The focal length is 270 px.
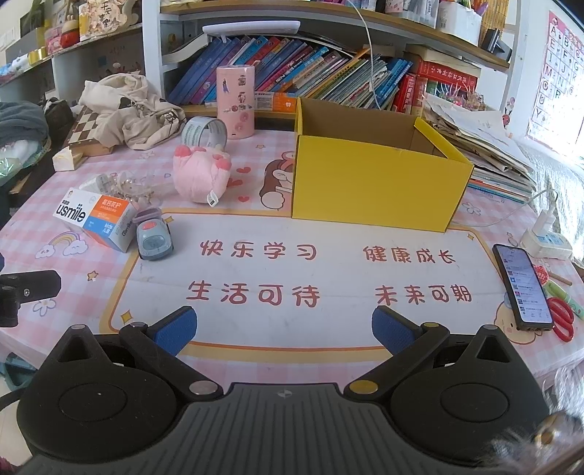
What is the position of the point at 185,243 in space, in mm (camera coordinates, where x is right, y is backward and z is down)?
(-118, -319, -1)

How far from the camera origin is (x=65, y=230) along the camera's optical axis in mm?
325

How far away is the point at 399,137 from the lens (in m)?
0.467

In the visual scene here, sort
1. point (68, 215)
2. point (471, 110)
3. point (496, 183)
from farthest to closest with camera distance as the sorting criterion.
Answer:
point (471, 110), point (496, 183), point (68, 215)

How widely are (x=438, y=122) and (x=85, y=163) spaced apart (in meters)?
0.779

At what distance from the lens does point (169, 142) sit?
0.551m

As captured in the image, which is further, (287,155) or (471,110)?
(471,110)

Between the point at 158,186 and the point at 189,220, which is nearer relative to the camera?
the point at 189,220

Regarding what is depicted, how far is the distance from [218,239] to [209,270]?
1.98 inches

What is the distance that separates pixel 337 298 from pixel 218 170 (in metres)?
0.215

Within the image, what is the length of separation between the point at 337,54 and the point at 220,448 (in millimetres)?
754

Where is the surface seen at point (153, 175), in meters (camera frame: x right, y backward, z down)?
(-0.229, -0.439, -0.121)

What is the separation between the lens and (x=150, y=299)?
257 mm

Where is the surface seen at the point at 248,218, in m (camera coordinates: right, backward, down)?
(-0.045, -0.361, -0.034)

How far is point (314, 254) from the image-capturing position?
0.319m

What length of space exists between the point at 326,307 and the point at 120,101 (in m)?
0.597

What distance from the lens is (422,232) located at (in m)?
0.361

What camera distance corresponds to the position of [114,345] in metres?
0.073

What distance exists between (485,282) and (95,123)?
2.714 feet

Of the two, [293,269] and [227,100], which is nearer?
[293,269]

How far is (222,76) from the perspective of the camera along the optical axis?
47.4cm

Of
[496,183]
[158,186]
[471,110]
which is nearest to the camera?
[158,186]

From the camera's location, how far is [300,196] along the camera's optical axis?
13.37 inches
